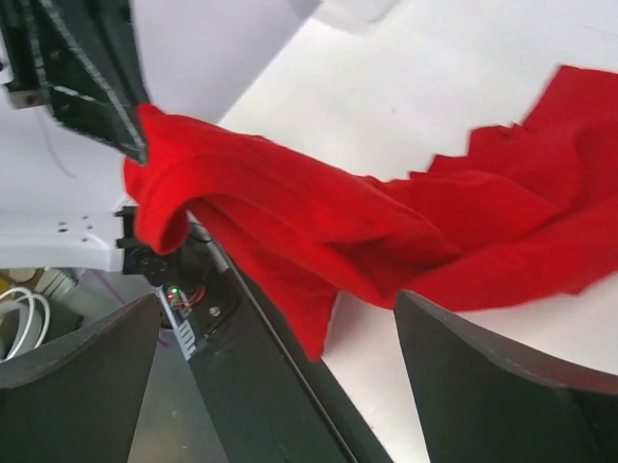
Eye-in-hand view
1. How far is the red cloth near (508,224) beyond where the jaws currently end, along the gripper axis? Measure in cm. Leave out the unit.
17
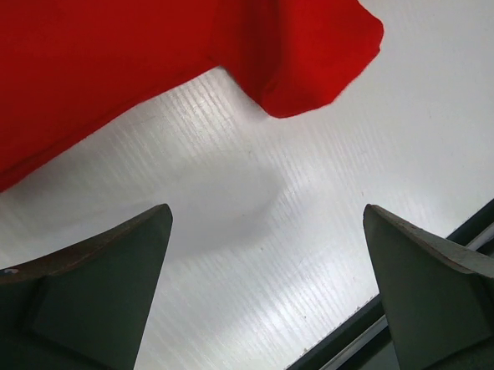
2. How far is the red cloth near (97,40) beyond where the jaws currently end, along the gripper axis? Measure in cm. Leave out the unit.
5
